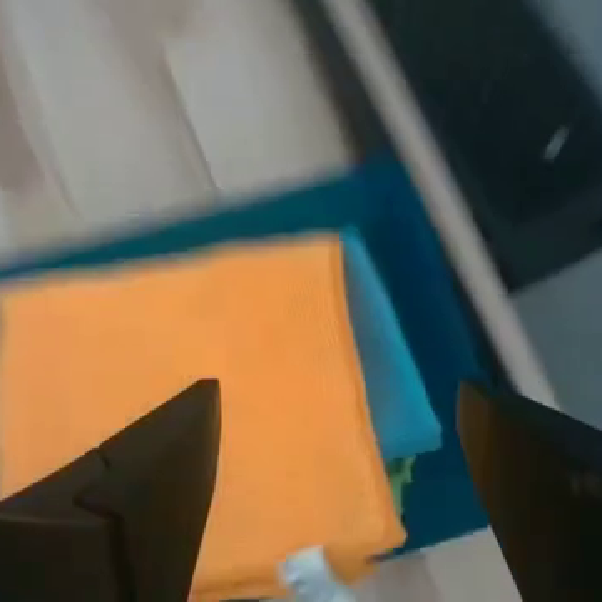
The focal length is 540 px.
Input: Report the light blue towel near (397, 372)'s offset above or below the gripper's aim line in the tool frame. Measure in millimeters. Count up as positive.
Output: -51
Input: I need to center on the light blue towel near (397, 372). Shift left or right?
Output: right
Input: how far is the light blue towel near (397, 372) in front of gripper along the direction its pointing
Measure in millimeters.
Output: 108
